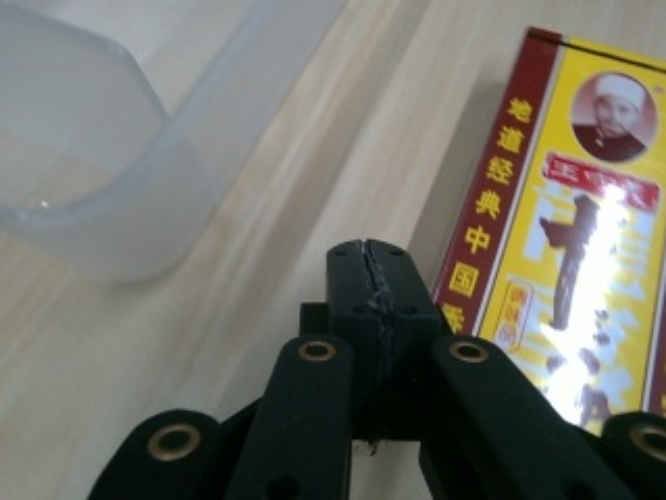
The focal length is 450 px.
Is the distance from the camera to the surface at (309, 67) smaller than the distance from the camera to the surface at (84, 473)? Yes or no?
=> no
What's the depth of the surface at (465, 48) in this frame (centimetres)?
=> 16.6 centimetres
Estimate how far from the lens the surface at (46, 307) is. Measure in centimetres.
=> 12.4 centimetres
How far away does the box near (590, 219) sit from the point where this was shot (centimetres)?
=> 11.1 centimetres
